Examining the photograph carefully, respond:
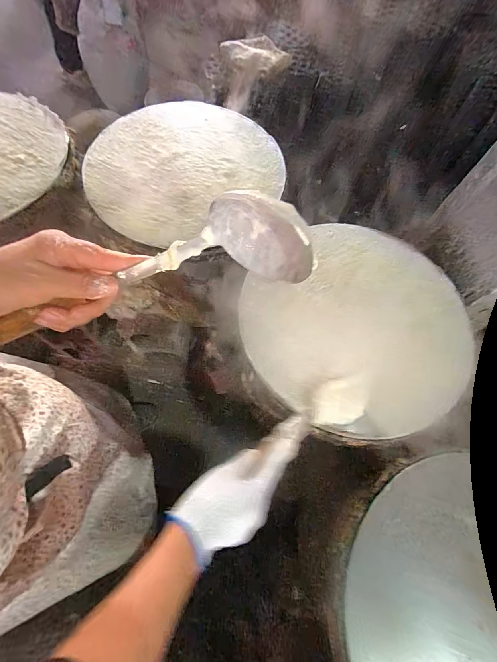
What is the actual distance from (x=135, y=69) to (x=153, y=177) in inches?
69.06

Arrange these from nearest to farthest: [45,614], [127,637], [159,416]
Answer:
[127,637], [45,614], [159,416]

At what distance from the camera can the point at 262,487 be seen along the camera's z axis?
393mm

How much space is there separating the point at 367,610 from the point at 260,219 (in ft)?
1.558

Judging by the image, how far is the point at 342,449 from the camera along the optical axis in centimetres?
48.3

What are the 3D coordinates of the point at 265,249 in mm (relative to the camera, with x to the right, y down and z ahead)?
(15, -76, 297)

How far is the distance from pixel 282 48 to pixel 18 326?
35.36 inches

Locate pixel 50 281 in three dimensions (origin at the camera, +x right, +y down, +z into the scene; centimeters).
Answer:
(-16.4, -4.1, 26.3)

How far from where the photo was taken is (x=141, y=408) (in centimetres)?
132.2

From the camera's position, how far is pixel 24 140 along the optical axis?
0.644m

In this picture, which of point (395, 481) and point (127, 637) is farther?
point (395, 481)

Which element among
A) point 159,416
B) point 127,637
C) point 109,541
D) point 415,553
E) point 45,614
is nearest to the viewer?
point 127,637

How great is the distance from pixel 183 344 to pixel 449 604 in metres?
0.903

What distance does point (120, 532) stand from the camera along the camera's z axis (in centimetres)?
67.1

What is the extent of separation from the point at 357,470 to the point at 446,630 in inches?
7.72

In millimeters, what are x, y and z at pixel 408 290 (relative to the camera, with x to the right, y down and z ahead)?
(282, -72, 561)

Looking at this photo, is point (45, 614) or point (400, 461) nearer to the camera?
point (400, 461)

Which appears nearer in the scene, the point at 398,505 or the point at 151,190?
the point at 398,505

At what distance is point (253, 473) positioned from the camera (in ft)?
1.333

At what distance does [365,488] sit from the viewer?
0.448 m

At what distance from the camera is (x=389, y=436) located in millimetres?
470

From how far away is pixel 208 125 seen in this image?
68.9 cm

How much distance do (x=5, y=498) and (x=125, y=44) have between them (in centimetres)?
225.0
